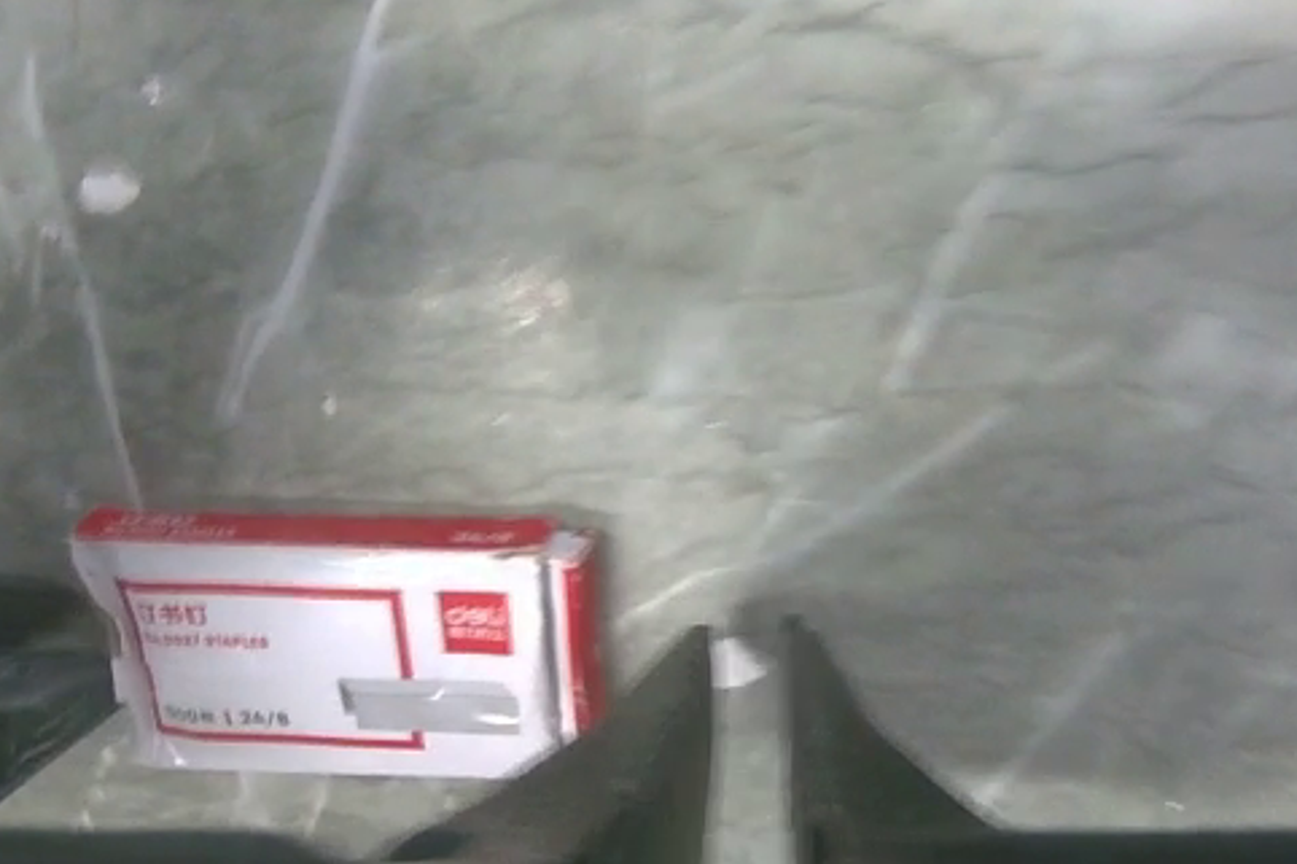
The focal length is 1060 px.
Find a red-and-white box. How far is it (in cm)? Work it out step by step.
Position in the image: (286, 644)
Opposite edges: (117, 638), (598, 650)
Size in pixels = √((598 - 117)² + (650 - 638)²) = 481 px
True size ≈ 7.0 cm
Distance = focal length × true size / size in pixels = 1060 × 7.0 / 481 = 15.4 cm
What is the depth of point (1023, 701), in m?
0.162
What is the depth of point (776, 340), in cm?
14.0
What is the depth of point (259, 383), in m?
0.147
